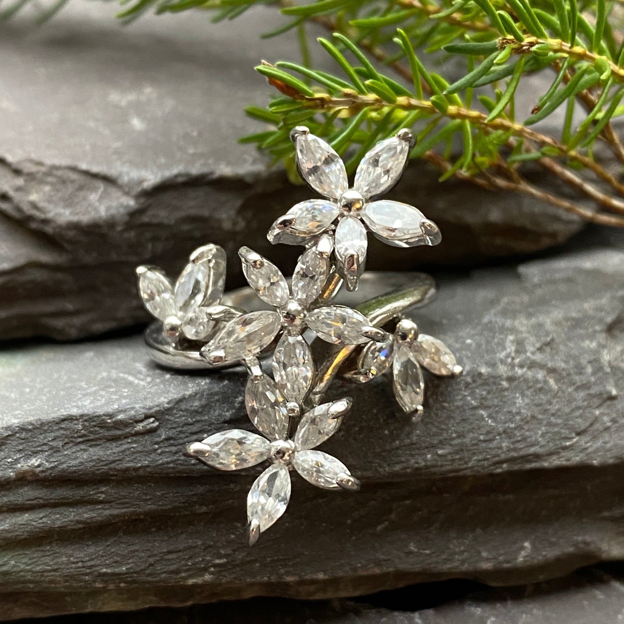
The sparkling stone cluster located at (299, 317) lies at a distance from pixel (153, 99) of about 1 in.
